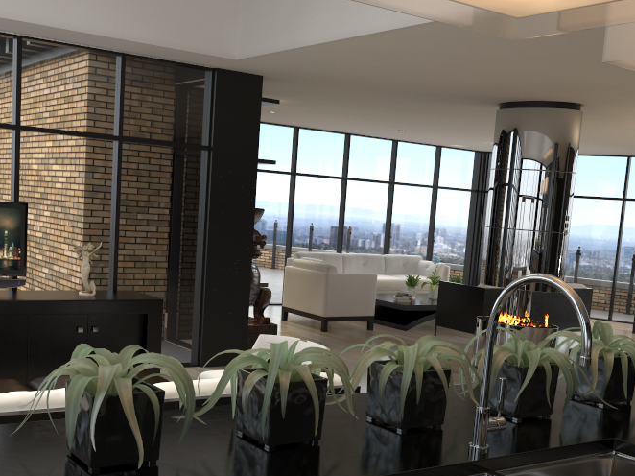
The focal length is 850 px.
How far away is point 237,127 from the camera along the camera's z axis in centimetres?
794

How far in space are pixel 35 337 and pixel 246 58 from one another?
281 centimetres

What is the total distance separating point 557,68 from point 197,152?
3.22 metres

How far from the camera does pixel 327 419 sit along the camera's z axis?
6.79ft

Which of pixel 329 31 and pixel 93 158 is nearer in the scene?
pixel 329 31

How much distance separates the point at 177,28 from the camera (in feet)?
22.8

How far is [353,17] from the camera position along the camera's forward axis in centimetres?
595

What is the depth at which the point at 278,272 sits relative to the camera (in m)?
13.2

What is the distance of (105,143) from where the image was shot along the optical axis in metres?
7.34

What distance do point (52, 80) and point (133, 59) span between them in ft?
2.44

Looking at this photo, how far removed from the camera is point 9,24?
6.41 m

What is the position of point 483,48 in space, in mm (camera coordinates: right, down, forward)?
(1147, -1295, 6002)

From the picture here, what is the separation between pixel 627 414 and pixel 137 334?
507 centimetres

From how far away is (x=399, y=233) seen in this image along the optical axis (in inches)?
571

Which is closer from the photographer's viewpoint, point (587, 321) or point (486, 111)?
point (587, 321)

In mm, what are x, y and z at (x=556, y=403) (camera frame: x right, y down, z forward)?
(702, 484, 2448)

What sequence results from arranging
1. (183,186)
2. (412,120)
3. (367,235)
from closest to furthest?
(183,186)
(412,120)
(367,235)

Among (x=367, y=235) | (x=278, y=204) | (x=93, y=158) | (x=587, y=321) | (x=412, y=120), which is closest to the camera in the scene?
(x=587, y=321)

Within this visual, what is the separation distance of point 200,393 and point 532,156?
5673 mm

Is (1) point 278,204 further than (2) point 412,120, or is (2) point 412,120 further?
(1) point 278,204

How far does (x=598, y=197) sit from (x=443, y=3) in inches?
511

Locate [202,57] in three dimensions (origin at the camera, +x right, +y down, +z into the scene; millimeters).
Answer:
(-955, -1494, 7251)

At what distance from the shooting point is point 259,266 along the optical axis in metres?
12.9
